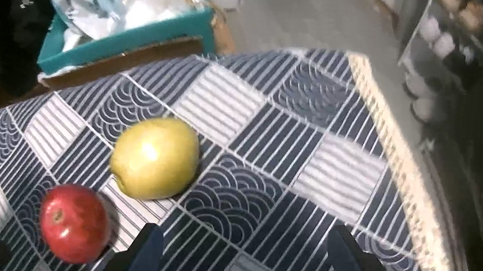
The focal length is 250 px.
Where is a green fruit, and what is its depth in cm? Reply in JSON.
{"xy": [155, 157], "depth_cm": 18.5}
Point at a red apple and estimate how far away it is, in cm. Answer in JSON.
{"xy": [75, 225], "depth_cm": 15.9}
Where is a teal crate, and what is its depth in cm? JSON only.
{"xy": [196, 23], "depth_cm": 40.0}
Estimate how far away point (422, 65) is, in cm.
80.7
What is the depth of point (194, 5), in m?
0.374
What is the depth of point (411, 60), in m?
0.855
